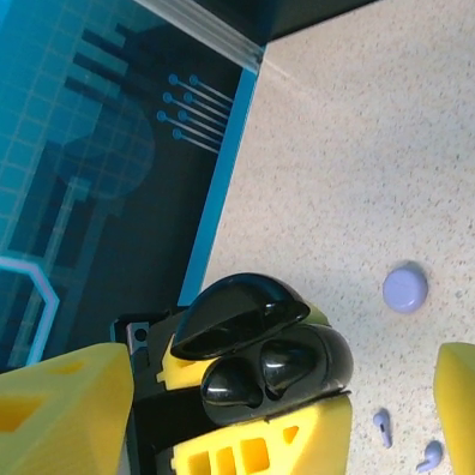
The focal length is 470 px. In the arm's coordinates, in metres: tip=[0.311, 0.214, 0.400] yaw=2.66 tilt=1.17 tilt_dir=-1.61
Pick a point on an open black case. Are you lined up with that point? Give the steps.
Open black case: at (242, 313)
Where the gripper would land if lowered straight down: right of the image
Gap right in the image ≈ -0.033 m
Gap up in the image ≈ 0.020 m
Image right, in the arm's axes = (cos(yaw), sin(yaw)) = (cos(2.66), sin(2.66)) = (-0.886, 0.463)
Image up, in the arm's axes = (-sin(yaw), cos(yaw)) = (-0.463, -0.886)
Move = gap right × image right + gap up × image up = -0.033 × (-0.886, 0.463) + 0.020 × (-0.463, -0.886) = (0.020, -0.033) m
Goal = tip + move = (0.311, 0.214) + (0.020, -0.033) = (0.331, 0.181) m
Distance to move = √(0.020² + (-0.033)²) = 0.039 m
Lined up (within 0.02 m)? 0.039 ≥ 0.02, so no
